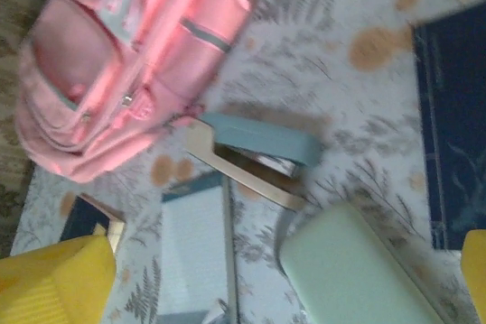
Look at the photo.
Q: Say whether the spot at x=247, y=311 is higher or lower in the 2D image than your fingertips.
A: The spot at x=247, y=311 is lower in the 2D image.
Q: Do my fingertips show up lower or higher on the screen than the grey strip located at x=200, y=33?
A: The fingertips are lower in the frame.
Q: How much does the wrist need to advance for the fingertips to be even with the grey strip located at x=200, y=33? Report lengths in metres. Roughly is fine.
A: It's 0.34 meters.
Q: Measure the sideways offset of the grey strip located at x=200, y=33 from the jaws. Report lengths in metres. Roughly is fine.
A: It's 0.10 meters left.
